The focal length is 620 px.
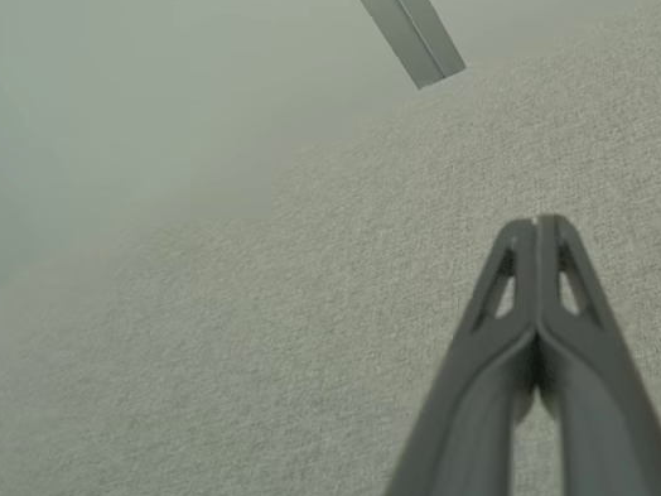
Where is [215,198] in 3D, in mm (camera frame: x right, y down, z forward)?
(-83, -38, 509)

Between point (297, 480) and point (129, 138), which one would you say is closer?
point (297, 480)

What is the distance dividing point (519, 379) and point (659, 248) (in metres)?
0.160

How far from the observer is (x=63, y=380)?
42.4 cm

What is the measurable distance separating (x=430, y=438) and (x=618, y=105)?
0.258m

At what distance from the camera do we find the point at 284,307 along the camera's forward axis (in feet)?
1.078

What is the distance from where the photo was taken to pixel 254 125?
35.39 inches

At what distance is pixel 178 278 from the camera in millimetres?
431

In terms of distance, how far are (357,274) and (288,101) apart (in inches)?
23.25

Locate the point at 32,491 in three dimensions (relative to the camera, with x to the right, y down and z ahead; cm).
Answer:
(-13.8, 11.6, 35.9)

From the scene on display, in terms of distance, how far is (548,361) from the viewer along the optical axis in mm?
74

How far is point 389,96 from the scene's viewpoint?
0.811 m

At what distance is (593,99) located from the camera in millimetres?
291

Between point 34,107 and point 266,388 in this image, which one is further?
point 34,107

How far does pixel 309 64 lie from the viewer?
81.2 cm

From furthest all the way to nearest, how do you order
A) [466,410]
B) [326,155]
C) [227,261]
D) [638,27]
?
[326,155]
[227,261]
[638,27]
[466,410]

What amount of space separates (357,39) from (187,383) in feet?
1.791

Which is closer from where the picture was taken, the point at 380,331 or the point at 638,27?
the point at 380,331

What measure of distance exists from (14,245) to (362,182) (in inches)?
38.33

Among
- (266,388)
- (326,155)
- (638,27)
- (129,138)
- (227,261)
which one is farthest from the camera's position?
(129,138)

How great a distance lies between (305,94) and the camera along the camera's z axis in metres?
0.844

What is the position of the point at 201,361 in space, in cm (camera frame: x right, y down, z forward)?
(-6.0, 5.5, 34.1)
